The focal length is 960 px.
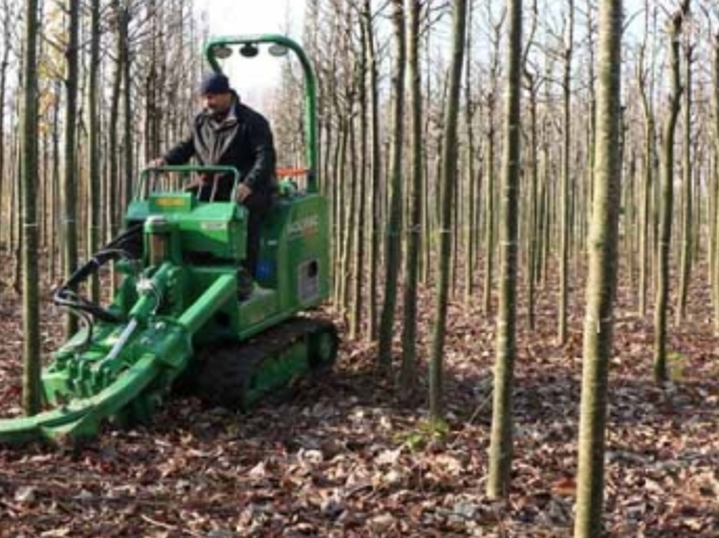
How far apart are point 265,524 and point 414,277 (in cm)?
359

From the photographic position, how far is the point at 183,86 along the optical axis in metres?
21.3

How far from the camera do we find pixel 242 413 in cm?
803

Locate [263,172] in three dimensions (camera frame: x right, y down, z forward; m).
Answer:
(-0.86, -0.86, 8.46)

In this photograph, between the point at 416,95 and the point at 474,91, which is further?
the point at 474,91

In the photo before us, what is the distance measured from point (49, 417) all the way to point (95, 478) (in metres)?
0.78

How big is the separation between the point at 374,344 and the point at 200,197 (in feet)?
11.9

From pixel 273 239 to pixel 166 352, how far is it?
203 centimetres

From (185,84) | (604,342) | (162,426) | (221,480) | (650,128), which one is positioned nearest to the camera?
(604,342)

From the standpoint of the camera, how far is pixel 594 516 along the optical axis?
417 cm

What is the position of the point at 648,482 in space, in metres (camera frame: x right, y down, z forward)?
(1.86, 1.39, 6.58)

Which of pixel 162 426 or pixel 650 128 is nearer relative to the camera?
pixel 162 426

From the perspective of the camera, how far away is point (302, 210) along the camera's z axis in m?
9.43

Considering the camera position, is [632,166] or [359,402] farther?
[632,166]

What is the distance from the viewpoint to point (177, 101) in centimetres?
2115

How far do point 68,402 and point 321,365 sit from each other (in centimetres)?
339

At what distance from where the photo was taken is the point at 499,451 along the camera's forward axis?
5.93 metres

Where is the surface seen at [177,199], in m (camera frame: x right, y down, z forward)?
(-1.63, -0.62, 8.46)

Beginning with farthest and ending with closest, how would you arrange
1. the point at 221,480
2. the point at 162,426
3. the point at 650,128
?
the point at 650,128 > the point at 162,426 > the point at 221,480

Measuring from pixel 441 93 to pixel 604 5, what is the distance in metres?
16.1

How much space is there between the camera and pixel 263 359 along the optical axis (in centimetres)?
828

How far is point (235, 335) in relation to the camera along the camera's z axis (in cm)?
829

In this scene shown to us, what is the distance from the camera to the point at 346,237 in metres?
15.7
